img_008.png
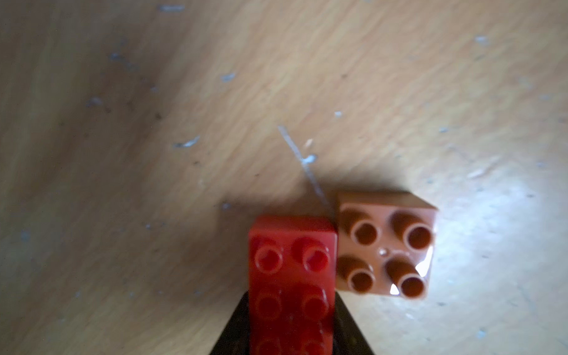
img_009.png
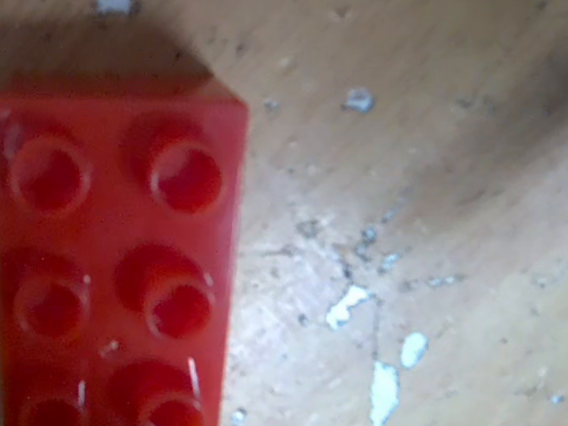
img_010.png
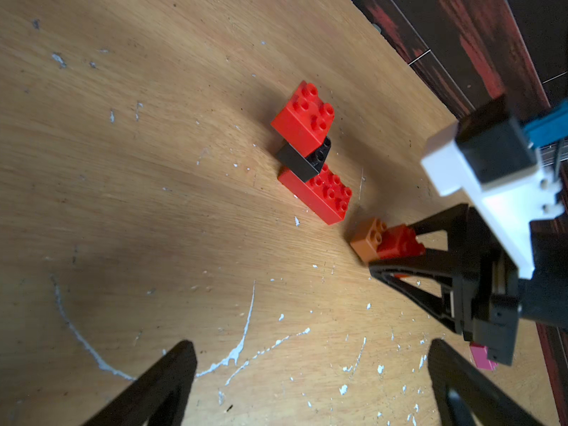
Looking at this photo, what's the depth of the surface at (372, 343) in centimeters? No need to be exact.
22 cm
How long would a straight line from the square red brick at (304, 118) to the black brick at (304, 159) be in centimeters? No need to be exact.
3 cm
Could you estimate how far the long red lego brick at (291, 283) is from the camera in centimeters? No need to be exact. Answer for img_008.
7 cm
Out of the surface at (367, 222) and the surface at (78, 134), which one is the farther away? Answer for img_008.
the surface at (78, 134)
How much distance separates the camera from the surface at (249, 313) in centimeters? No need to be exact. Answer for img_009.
10 cm
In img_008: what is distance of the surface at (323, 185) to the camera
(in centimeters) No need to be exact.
9 cm
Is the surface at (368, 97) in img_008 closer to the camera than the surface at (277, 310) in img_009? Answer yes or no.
yes
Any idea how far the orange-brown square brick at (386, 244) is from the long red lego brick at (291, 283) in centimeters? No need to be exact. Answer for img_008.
4 cm
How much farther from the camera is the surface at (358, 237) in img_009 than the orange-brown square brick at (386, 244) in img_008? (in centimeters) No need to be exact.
3 cm
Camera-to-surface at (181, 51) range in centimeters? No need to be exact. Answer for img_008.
9 cm
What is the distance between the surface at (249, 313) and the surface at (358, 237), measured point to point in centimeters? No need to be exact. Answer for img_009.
2 cm
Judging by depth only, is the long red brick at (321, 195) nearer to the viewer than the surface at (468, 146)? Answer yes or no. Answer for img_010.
no
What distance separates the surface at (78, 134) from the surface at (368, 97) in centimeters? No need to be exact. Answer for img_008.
13 cm
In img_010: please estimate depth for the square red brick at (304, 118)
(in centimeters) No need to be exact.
15 cm
